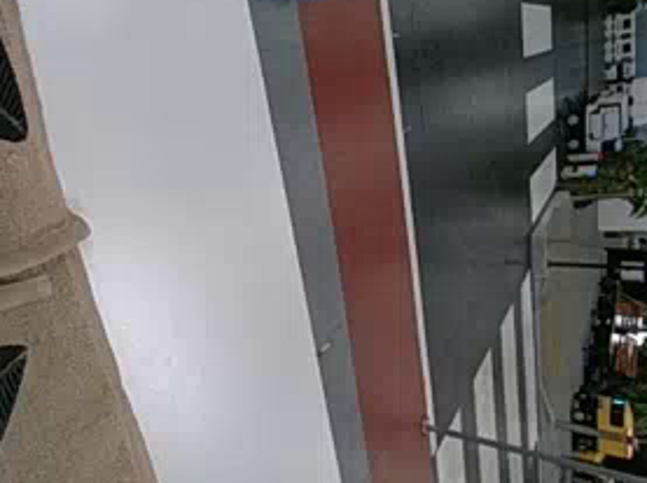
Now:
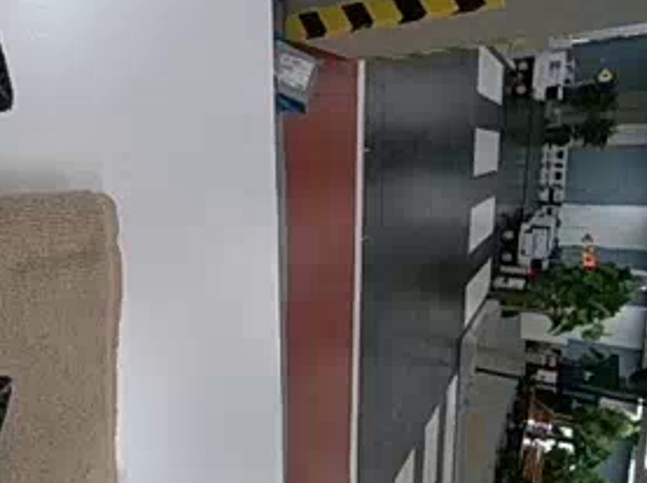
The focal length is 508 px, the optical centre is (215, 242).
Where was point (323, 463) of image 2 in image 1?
[393, 368]
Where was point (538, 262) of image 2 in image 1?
[610, 144]
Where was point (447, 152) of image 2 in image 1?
[489, 35]
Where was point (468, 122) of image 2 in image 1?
[512, 1]
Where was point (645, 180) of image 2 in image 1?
out of view
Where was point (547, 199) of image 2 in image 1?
[615, 76]
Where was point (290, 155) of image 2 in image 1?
[310, 49]
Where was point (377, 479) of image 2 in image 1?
[453, 383]
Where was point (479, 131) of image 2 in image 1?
[526, 6]
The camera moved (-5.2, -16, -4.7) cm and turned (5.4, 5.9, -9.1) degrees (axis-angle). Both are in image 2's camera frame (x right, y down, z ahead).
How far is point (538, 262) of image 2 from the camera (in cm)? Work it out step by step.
In image 1: (610, 144)
Lens distortion: too large to triangulate
Depth ≈ 835.2 cm
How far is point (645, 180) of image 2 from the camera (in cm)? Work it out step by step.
In image 1: out of view, so can't triangulate
Depth ≈ 1146.5 cm
